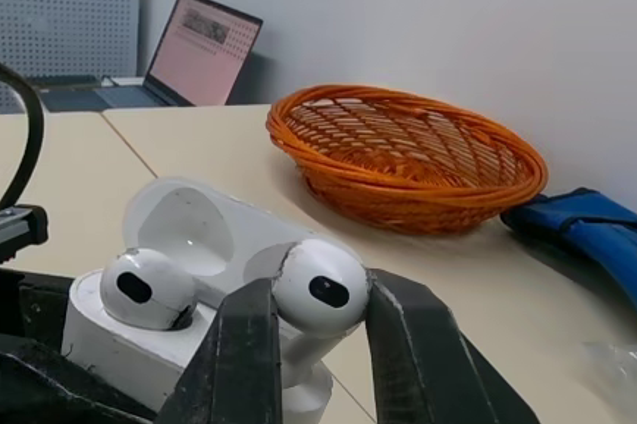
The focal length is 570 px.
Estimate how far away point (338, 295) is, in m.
0.094
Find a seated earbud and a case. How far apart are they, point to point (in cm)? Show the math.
Seated earbud: pixel (147, 286), depth ≈ 11.5 cm
Case: pixel (128, 354), depth ≈ 11.1 cm
Gap in the image plane ≈ 1.3 cm
Depth gap = 11.5 - 11.1 = 0.4 cm
Straight-line distance = √(gap in the image plane² + depth gap²) = √(1.3² + 0.4²) = 1.4 cm
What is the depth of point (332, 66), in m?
0.910
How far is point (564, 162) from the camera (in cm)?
63.3
